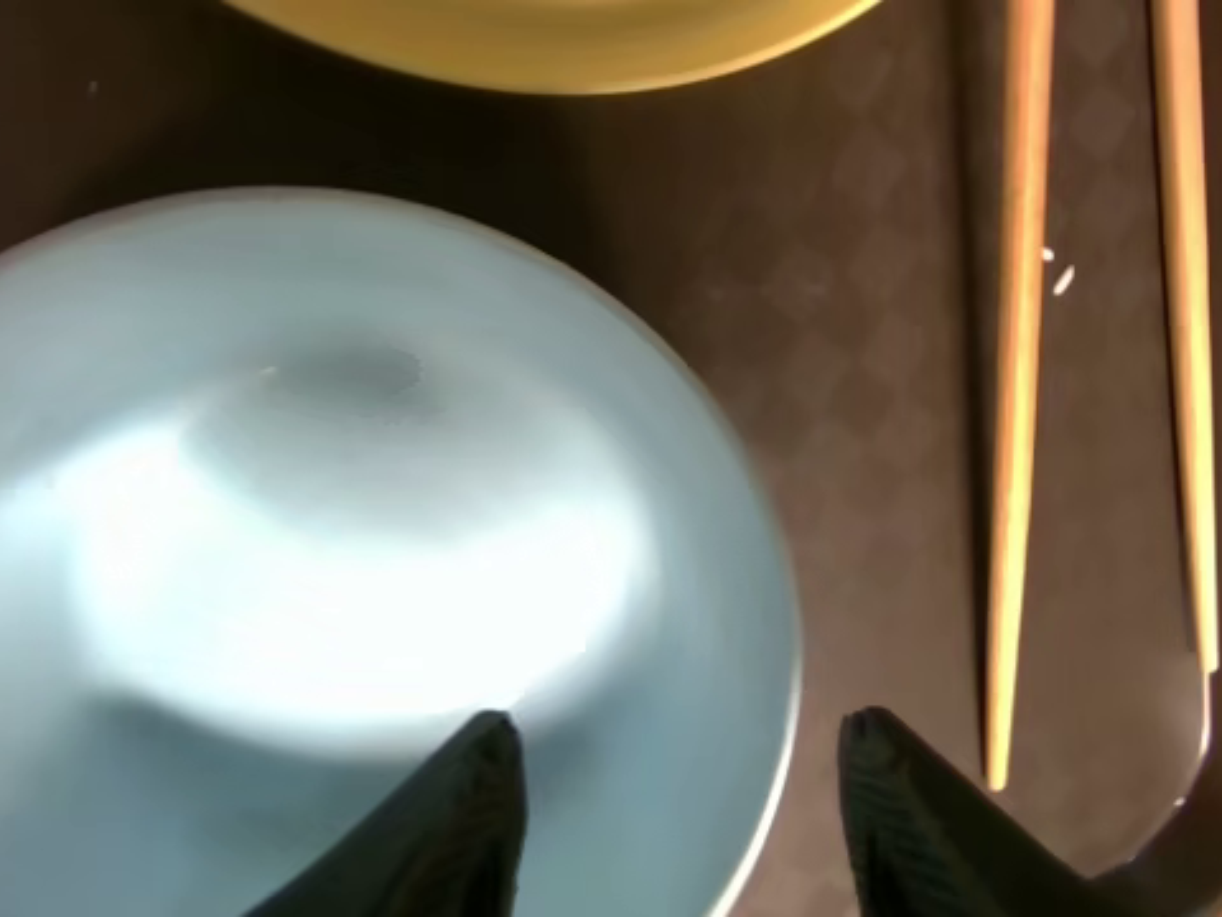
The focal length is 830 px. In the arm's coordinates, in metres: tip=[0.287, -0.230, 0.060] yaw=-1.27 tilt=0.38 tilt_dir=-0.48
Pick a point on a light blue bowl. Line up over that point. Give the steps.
Light blue bowl: pixel (288, 538)
Going straight down, the gripper lands at: (587, 598)
Gap right in the image ≈ -0.048 m
Gap up in the image ≈ 0.013 m
Image right, in the arm's axes = (cos(yaw), sin(yaw)) = (cos(-1.27), sin(-1.27)) = (0.296, -0.955)
Image up, in the arm's axes = (-sin(yaw), cos(yaw)) = (0.955, 0.296)
Move = gap right * image right + gap up * image up = -0.048 * (0.296, -0.955) + 0.013 * (0.955, 0.296) = (-0.002, 0.050) m
New position = tip + move = (0.287, -0.230) + (-0.002, 0.050) = (0.285, -0.180) m
Distance to move = sqrt((-0.002)^2 + 0.050^2) = 0.050 m
Lined up to begin with (within 0.02 m)? 0.050 >= 0.02, so no
